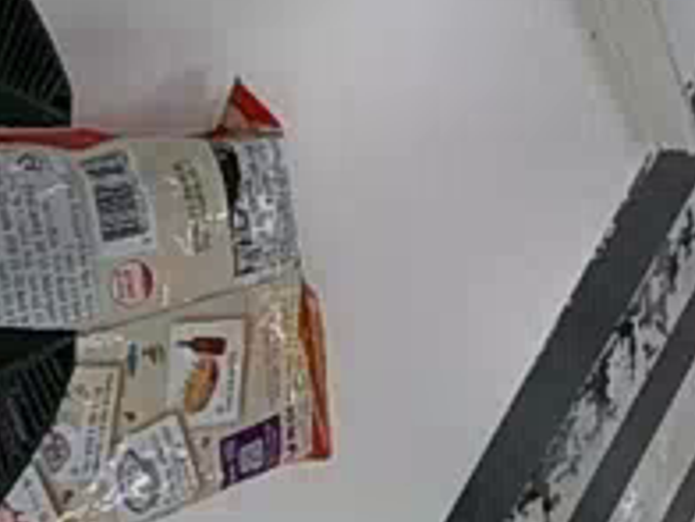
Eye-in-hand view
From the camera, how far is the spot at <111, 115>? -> 300 millimetres, roughly.
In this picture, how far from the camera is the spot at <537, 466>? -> Somewhere near 2357 millimetres.
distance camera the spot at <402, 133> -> Looks like 415 millimetres.
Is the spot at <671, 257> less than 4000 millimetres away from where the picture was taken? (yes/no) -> yes
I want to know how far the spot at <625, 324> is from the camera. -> The spot at <625, 324> sits about 2497 millimetres away.
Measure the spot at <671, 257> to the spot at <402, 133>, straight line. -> Roughly 2418 millimetres in a straight line.
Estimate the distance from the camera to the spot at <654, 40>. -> Its depth is about 491 millimetres.
